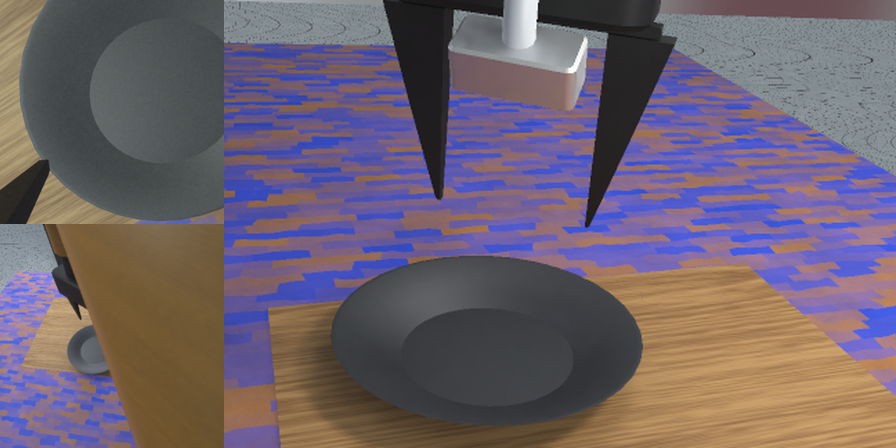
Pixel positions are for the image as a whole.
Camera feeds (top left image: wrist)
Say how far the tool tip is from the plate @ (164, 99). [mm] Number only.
103
